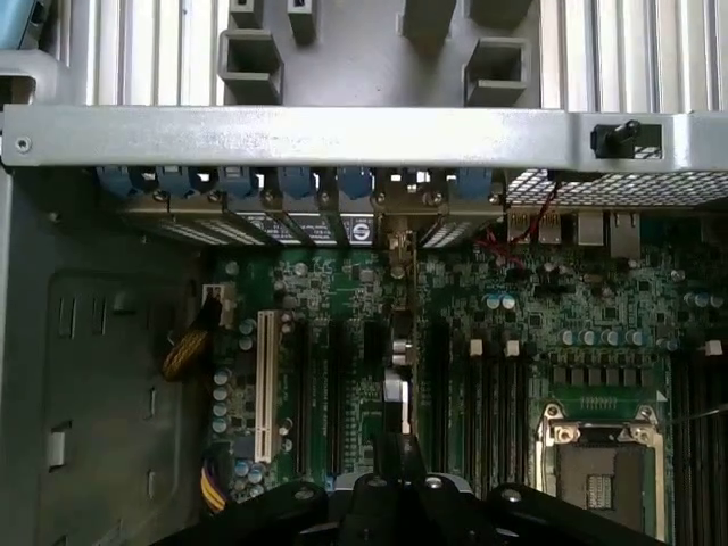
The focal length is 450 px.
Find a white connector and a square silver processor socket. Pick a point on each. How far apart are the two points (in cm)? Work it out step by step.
White connector: at (267, 386), depth ≈ 26.2 cm
Square silver processor socket: at (597, 455), depth ≈ 26.2 cm
Gap across the image ≈ 19.9 cm
Depth gap = 26.2 − 26.2 = 0.0 cm
Distance = √(gap across the image² + depth gap²) = √(19.9² + 0.0²) = 19.9 cm
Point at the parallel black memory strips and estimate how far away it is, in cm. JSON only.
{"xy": [488, 386], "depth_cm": 26.6}
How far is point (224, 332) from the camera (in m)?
0.270
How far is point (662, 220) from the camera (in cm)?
26.6
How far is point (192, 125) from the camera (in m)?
0.122
